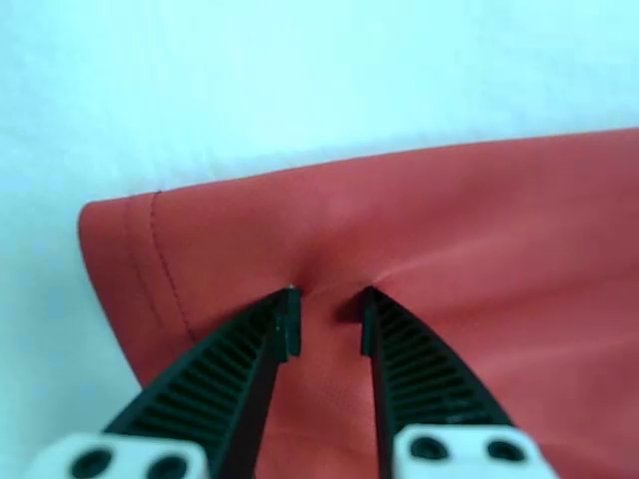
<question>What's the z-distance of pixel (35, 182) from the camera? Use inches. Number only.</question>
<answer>4.9</answer>
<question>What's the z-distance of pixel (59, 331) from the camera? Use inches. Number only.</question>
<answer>5.5</answer>
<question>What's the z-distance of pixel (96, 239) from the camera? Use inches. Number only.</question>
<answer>5.0</answer>
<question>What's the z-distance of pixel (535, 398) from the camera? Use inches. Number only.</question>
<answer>6.3</answer>
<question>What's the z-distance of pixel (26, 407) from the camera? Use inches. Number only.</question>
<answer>5.8</answer>
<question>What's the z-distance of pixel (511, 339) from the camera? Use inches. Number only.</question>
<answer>6.0</answer>
